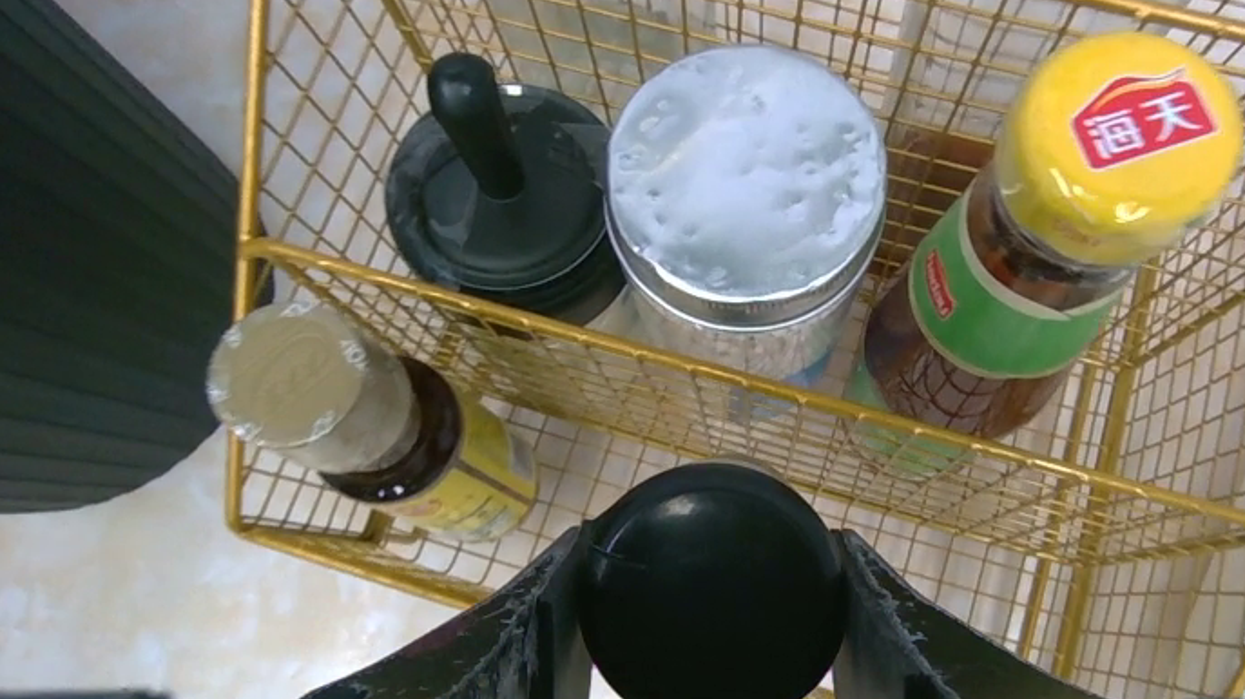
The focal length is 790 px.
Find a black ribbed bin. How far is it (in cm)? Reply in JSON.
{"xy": [77, 267], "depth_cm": 24.0}
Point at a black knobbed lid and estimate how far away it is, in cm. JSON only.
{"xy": [502, 185], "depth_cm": 18.2}
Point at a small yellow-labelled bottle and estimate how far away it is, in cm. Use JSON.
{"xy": [376, 430], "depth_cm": 15.4}
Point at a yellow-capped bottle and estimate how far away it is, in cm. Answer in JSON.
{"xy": [1055, 250], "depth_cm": 12.1}
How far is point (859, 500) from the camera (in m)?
0.319
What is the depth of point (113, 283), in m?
0.255
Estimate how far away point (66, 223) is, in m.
0.233
